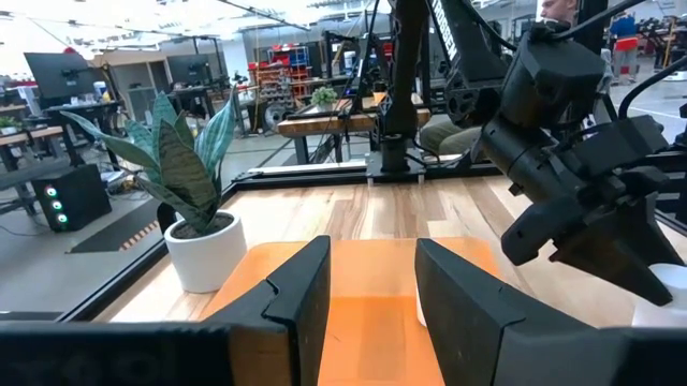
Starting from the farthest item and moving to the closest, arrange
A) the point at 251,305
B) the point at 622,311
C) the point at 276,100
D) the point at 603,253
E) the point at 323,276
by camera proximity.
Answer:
the point at 276,100
the point at 622,311
the point at 603,253
the point at 323,276
the point at 251,305

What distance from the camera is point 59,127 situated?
336.3cm

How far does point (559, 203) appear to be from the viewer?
0.277 meters

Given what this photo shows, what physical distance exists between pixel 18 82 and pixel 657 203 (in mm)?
4995

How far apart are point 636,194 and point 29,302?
2.895 m

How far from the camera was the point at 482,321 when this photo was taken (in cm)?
6.3

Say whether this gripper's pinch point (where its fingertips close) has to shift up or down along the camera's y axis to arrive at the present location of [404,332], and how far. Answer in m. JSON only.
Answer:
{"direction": "down", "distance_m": 0.117}

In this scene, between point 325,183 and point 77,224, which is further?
point 77,224

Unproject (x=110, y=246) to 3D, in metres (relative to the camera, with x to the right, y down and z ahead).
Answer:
(-1.894, 0.405, 2.763)

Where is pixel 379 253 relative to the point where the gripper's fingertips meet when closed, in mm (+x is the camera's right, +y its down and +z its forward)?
(28, 47, 286)

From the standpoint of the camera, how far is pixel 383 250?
0.393 m

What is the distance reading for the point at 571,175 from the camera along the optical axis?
0.290 meters

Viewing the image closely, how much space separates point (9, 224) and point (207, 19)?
3303 millimetres

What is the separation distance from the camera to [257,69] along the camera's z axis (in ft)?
15.232

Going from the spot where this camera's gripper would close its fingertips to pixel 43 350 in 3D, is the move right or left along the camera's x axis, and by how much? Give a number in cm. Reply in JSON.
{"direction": "left", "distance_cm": 4.1}

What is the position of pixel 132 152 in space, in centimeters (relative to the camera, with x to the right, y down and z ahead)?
(-24.0, -4.8, 38.8)

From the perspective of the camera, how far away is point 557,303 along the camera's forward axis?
35.8cm

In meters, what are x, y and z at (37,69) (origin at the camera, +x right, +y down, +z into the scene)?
(-3.048, -1.248, 3.392)

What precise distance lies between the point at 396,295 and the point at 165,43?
17.961 ft

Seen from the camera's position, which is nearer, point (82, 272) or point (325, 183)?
point (325, 183)

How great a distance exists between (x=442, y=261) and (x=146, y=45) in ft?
18.929

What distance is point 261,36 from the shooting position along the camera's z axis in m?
4.788

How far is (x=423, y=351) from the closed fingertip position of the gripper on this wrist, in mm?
252

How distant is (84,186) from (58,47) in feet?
6.994

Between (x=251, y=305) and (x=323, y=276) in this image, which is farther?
(x=323, y=276)

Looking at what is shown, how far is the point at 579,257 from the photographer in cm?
29.9

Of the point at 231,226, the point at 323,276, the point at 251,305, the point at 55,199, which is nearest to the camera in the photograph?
the point at 251,305
